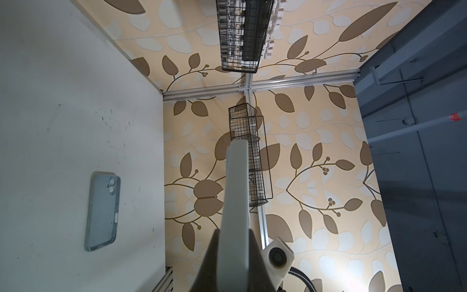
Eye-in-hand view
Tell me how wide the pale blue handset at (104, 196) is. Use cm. 7.3
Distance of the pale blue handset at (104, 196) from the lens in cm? 38.5
